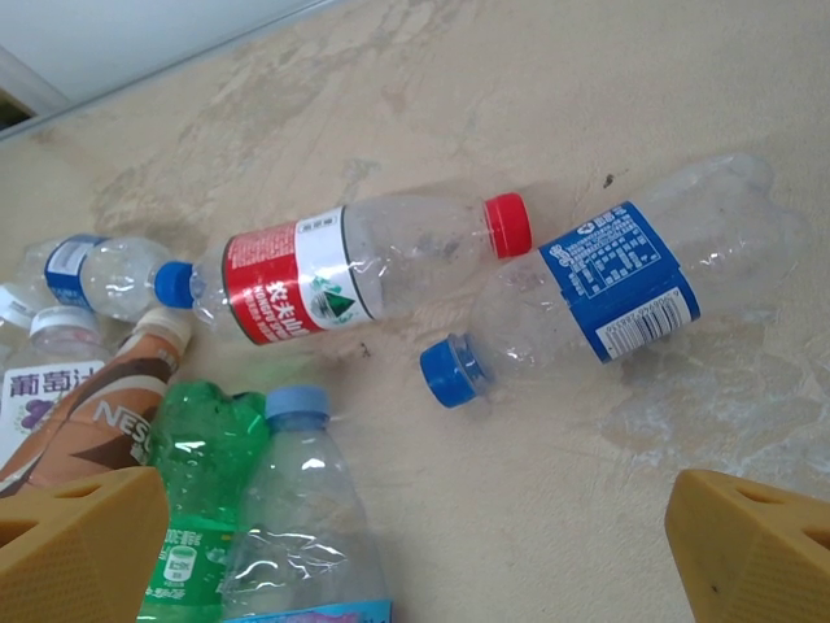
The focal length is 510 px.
If the blue-labelled bottle at 623,279 were slid sideways to the farther side edge of the photo, which edge would it reach, right or left?
[A] left
[B] right
[A] left
Counting the blue-labelled bottle at 623,279 and the light-blue-capped bottle at 305,519, how many lie further left in the image than the light-blue-capped bottle at 305,519: none or one?
[A] none
[B] one
[A] none
From the camera's view, which side of the red-labelled bottle at 337,266 should I push, left or right, to slide it away from the green bottle at 195,480?
[A] left
[B] right
[A] left
Is a leftward sweep from the image centre the one that risks meeting the green bottle at 195,480?
[A] yes
[B] no
[A] yes
